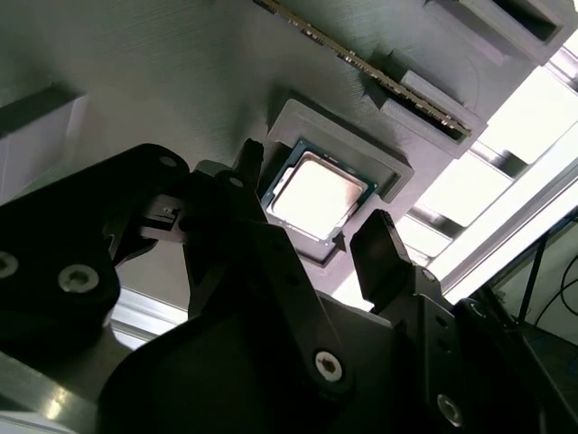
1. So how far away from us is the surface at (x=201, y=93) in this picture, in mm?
It's about 136 mm away.
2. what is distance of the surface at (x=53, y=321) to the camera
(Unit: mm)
Maybe 57 mm.
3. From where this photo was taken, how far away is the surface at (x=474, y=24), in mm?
The surface at (x=474, y=24) sits about 113 mm away.
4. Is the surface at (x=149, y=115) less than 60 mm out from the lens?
nope
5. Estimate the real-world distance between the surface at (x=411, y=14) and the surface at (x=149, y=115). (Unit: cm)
10 cm or so.
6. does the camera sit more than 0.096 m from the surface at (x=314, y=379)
nope
